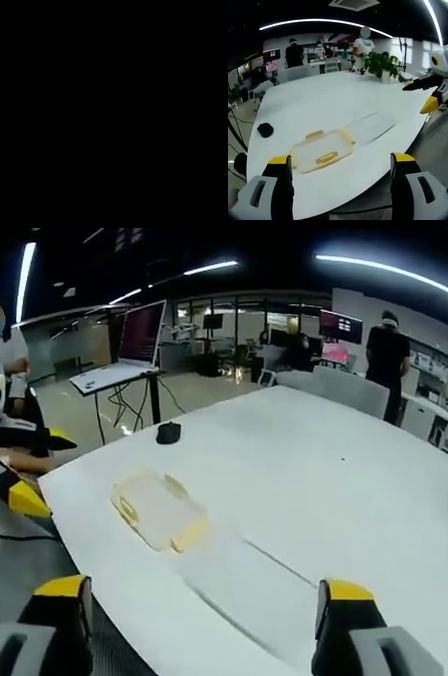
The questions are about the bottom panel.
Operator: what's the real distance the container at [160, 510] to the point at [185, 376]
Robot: 4625 millimeters
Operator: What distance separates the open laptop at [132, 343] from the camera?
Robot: 788 millimeters
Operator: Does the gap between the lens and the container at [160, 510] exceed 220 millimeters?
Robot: yes
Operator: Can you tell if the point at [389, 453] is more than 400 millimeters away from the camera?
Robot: yes
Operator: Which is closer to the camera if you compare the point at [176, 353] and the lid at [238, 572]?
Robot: the lid at [238, 572]
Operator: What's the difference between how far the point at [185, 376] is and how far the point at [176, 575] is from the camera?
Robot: 4355 millimeters
